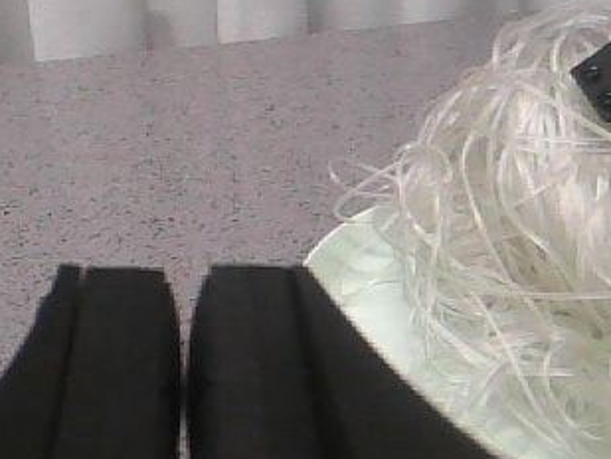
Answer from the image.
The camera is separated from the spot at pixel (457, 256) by 34.1 cm.
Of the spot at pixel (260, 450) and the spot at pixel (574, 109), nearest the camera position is the spot at pixel (260, 450).
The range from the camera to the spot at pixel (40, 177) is 51.8 cm.
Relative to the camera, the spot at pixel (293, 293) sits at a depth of 10.9 cm.
